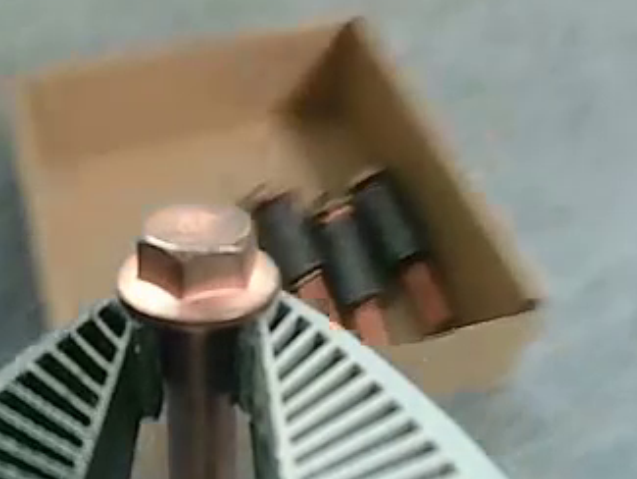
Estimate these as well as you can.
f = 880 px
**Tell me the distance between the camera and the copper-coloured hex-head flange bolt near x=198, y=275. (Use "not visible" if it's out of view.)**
The copper-coloured hex-head flange bolt near x=198, y=275 sits about 11.4 centimeters away.

